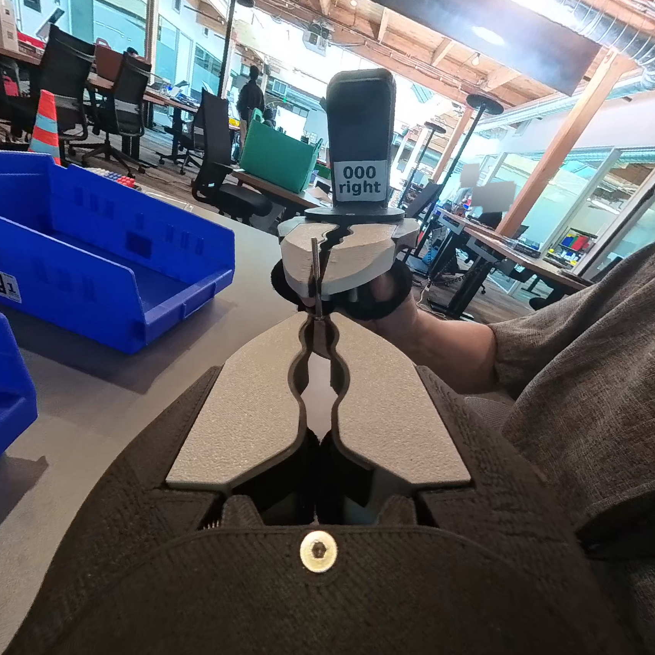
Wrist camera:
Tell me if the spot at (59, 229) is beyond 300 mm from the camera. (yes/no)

yes

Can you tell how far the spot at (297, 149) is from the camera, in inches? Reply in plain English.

In this image, the depth of the spot at (297, 149) is roughly 71.5 in.

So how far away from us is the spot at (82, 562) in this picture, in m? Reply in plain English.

Looking through the camera, the spot at (82, 562) is about 0.049 m away.

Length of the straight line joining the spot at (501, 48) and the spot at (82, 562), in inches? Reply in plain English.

The spot at (82, 562) lies at a distance from the spot at (501, 48) of about 197.0 in.

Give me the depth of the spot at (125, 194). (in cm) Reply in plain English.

Measured from the camera, the spot at (125, 194) is 43.4 cm away.

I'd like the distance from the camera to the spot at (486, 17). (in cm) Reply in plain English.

Looking through the camera, the spot at (486, 17) is about 333.0 cm away.

